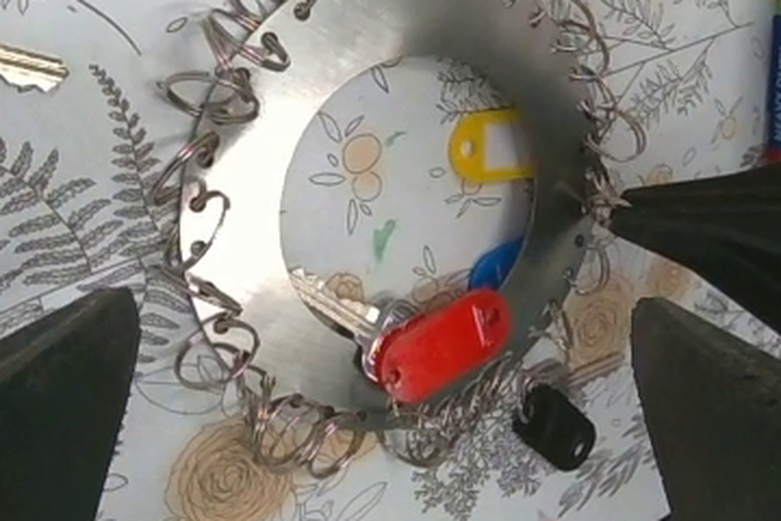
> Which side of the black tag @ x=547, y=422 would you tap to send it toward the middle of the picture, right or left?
right
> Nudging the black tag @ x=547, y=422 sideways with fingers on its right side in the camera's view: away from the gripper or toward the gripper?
toward the gripper
